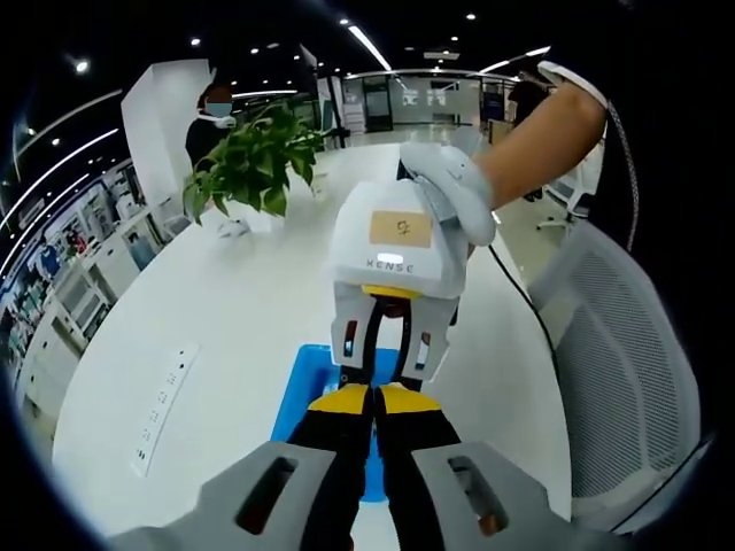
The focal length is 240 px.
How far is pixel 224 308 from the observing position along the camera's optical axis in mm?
418

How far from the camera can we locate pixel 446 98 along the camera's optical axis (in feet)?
15.540

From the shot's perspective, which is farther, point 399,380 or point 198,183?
point 198,183

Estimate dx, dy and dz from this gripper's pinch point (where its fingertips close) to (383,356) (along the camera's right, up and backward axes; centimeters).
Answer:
(1.0, -3.2, -14.8)

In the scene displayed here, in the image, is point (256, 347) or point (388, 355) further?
point (256, 347)

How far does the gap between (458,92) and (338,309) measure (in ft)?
22.296

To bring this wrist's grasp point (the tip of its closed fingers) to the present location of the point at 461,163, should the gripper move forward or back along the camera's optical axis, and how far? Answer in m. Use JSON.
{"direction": "back", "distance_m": 0.026}

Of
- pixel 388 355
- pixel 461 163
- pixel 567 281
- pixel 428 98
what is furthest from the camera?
pixel 428 98

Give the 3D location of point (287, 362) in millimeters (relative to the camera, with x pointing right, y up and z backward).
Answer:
(-120, -123, -317)

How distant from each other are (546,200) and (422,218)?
10.408ft

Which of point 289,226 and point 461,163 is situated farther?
point 289,226

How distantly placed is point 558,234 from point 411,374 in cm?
235.8

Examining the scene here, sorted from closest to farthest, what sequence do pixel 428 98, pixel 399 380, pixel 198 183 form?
pixel 399 380 < pixel 198 183 < pixel 428 98

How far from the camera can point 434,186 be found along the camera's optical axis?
0.101 m

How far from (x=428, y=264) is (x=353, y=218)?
1.46 inches

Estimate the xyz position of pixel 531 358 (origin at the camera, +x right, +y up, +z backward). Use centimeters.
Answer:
(21.9, -11.4, -26.6)

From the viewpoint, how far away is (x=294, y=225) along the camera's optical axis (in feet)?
2.138

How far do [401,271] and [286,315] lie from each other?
1.121ft

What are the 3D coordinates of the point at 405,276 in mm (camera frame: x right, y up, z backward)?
(14, 0, -94)

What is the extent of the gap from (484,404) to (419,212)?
25.3 cm

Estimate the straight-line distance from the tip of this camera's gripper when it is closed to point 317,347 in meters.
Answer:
0.173

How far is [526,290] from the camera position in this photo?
1.183 ft

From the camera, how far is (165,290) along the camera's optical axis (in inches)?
19.54

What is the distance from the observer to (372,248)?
97 millimetres

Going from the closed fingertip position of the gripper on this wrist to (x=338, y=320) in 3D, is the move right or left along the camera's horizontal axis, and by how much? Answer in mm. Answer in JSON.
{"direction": "left", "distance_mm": 27}

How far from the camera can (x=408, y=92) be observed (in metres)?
4.869

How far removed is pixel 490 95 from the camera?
4241mm
